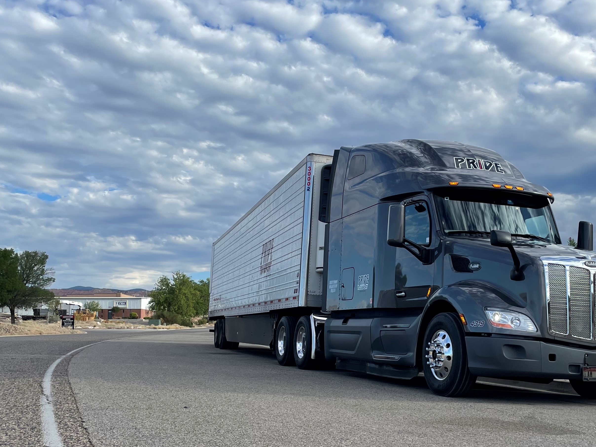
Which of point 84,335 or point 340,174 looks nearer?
point 340,174

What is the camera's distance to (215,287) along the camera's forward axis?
26.5m

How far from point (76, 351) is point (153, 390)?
10.9 meters

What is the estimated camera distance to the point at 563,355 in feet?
28.3

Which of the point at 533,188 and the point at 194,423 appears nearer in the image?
the point at 194,423

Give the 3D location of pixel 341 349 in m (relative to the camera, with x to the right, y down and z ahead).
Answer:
(0.76, 2.21, 12.47)

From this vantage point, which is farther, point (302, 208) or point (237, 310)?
point (237, 310)

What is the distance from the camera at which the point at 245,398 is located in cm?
828

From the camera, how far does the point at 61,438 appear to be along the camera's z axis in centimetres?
543

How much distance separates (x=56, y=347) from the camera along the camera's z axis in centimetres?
2200

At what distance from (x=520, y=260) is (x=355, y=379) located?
13.5 feet

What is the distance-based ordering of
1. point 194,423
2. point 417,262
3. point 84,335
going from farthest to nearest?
point 84,335
point 417,262
point 194,423

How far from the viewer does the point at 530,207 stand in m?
10.8

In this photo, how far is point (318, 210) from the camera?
14.1 m

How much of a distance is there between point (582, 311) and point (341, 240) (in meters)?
5.12

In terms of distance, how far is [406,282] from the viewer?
1077cm

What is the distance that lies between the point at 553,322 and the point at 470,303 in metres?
1.04

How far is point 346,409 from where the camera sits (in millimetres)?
7643

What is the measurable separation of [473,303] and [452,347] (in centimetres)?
69

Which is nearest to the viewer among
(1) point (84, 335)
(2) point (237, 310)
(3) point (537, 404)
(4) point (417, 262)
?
(3) point (537, 404)

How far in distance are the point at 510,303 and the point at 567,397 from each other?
2228mm

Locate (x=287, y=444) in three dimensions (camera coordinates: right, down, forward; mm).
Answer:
(-78, 1675, 5354)

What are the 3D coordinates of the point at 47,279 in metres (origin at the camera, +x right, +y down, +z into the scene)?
(-24.02, 5.46, 69.92)
